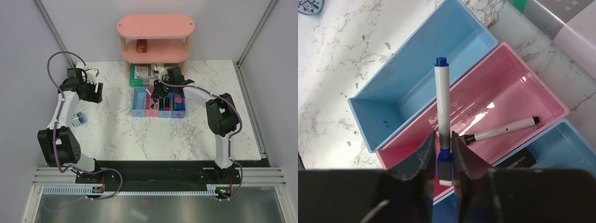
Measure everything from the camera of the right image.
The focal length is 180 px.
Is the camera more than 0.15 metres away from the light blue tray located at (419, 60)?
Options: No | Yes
Yes
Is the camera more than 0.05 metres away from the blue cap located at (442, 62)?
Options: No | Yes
Yes
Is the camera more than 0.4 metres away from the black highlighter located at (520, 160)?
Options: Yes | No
No
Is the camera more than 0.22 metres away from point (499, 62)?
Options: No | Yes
No
